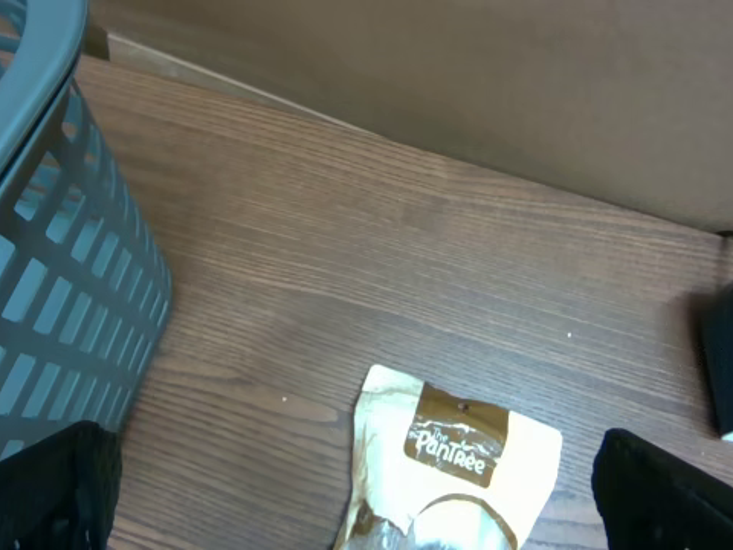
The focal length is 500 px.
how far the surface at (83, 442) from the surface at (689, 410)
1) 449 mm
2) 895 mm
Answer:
1) 449 mm
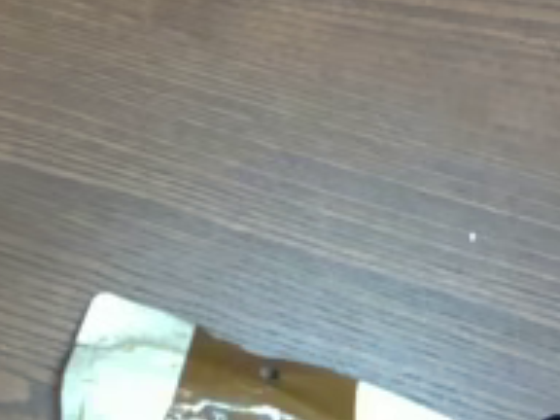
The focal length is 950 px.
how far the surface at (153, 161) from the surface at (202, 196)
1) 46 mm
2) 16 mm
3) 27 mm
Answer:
3) 27 mm
